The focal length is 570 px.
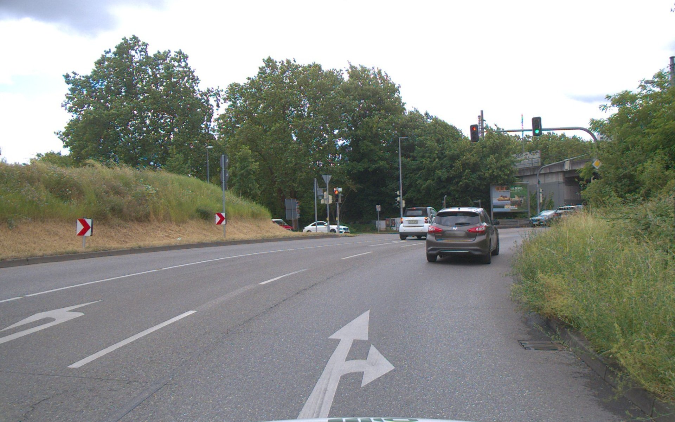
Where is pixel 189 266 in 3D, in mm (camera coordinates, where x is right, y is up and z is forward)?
(-3912, -1437, 14496)

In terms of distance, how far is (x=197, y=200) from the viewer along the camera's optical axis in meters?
29.6

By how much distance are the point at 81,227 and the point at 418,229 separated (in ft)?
50.0

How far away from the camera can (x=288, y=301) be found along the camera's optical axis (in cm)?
939

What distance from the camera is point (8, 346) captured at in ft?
19.9

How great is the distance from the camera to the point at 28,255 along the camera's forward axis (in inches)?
587

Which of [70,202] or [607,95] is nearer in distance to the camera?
[70,202]

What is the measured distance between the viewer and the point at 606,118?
30.1 meters

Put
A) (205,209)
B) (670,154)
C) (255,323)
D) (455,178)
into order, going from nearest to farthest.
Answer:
(255,323)
(670,154)
(205,209)
(455,178)

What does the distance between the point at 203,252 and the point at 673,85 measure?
73.0 feet

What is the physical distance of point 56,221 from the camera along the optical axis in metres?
19.7

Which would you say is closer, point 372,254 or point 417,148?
point 372,254

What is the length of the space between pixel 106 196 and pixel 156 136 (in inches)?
1120

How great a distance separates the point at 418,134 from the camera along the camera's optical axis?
6321cm

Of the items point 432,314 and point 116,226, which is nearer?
point 432,314

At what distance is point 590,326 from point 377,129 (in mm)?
60422

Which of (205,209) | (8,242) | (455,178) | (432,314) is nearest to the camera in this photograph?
(432,314)

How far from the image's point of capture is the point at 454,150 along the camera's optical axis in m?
59.7

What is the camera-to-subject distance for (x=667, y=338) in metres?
4.77

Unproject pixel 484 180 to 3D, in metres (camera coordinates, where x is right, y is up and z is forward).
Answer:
(14.54, 2.64, 58.09)

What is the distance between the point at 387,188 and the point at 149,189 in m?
42.9

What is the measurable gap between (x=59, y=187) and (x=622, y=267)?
66.6ft

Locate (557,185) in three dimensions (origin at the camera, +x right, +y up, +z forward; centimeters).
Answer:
(2283, 223, 6032)
